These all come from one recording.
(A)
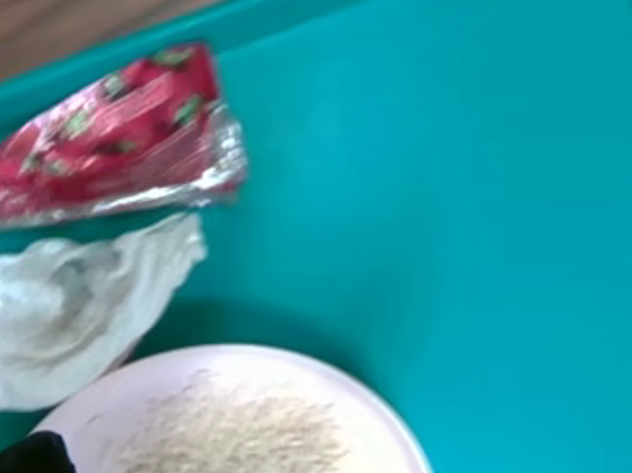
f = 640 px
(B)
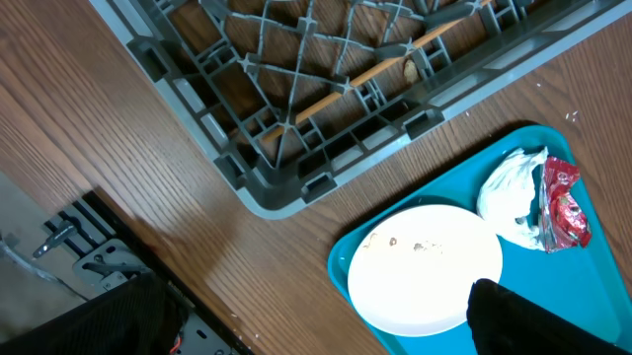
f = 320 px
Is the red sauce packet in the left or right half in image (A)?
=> Left
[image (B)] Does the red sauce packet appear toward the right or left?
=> Right
